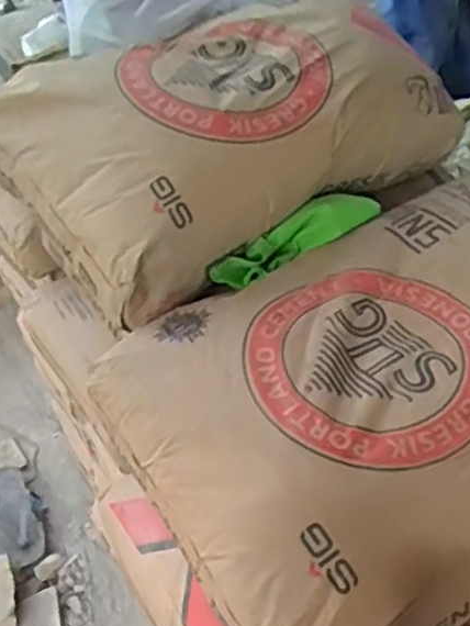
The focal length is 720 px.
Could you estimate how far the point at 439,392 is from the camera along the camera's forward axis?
661 mm

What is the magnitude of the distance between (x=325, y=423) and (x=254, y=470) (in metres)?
0.076

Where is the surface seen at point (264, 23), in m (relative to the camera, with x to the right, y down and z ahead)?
(0.038, -0.367, 0.943)

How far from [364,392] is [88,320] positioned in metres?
0.534

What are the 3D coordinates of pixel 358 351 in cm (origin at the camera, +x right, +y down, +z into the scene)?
(12.1, 3.8, 70.1)

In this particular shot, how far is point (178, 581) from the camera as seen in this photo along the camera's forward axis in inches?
29.55

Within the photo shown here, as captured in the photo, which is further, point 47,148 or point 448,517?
point 47,148

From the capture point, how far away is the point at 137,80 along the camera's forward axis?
0.820 meters

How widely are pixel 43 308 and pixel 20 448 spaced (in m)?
0.734

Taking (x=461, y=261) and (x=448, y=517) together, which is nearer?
(x=448, y=517)

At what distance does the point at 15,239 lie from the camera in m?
1.119

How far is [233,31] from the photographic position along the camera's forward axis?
918mm

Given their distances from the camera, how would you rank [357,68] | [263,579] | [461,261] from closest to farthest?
[263,579] → [461,261] → [357,68]

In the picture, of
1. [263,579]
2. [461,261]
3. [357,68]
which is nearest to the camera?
[263,579]

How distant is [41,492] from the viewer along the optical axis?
1.670 m

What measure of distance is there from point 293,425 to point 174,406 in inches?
4.58

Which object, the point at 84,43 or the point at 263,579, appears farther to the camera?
the point at 84,43

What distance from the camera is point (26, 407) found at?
1.839m

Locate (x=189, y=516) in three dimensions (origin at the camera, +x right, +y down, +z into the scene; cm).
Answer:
(-4.1, 18.3, 64.4)

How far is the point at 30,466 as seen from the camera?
5.655ft

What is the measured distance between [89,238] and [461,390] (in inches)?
16.41

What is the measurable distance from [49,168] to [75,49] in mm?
196

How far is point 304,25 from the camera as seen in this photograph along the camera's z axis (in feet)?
3.083
